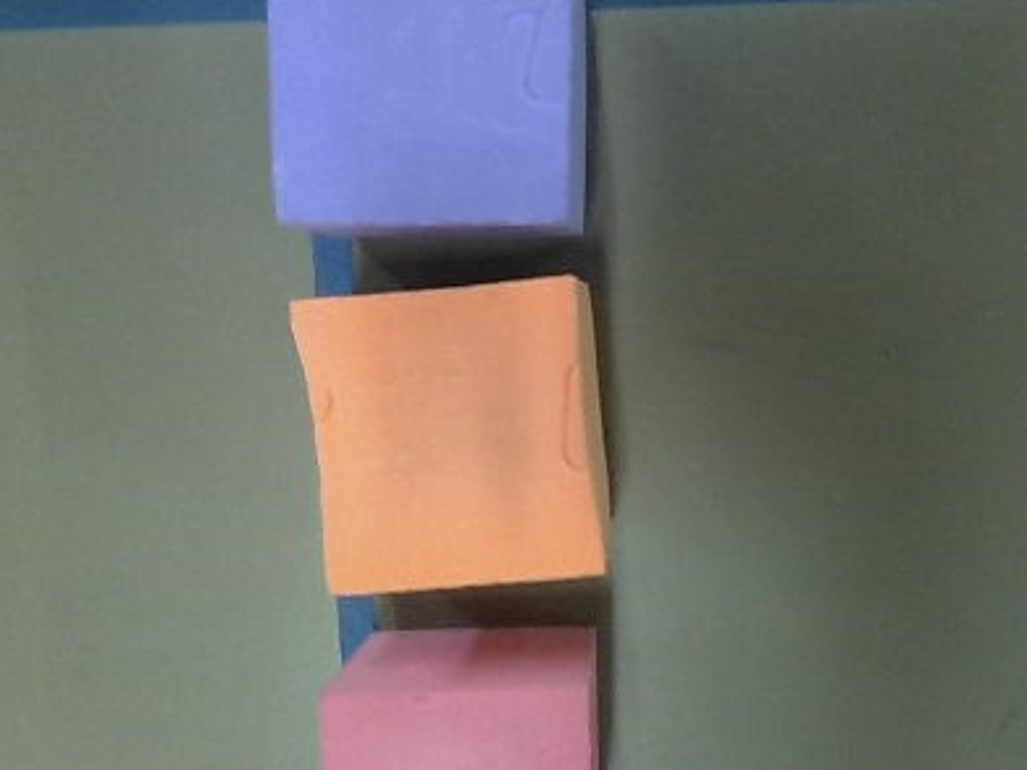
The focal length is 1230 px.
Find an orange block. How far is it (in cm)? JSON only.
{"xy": [453, 398], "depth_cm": 25.5}
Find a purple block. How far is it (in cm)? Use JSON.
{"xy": [424, 35], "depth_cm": 23.5}
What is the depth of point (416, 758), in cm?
26.7
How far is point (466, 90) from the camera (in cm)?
23.7
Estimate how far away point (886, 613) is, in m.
0.32
